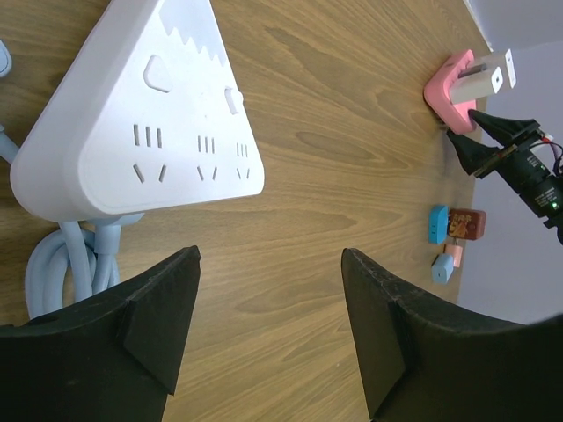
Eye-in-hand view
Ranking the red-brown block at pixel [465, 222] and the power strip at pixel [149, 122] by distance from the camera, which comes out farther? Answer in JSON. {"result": "red-brown block"}
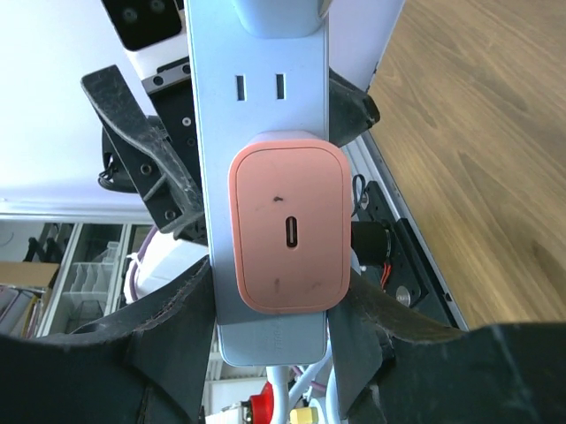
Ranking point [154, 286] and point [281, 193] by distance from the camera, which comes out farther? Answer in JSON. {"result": "point [154, 286]"}
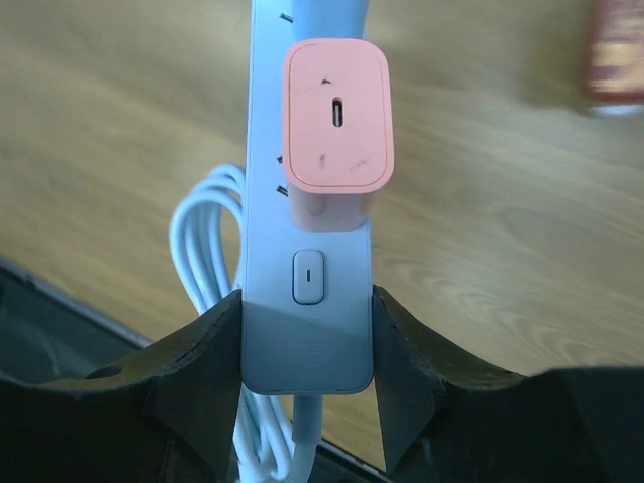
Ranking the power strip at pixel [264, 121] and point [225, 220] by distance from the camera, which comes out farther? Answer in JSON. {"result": "point [225, 220]"}
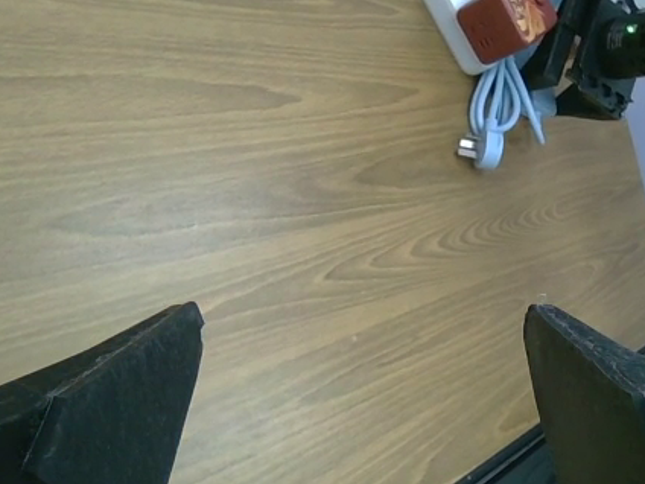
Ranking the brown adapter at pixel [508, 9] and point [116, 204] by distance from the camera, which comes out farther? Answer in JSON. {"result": "brown adapter at pixel [508, 9]"}
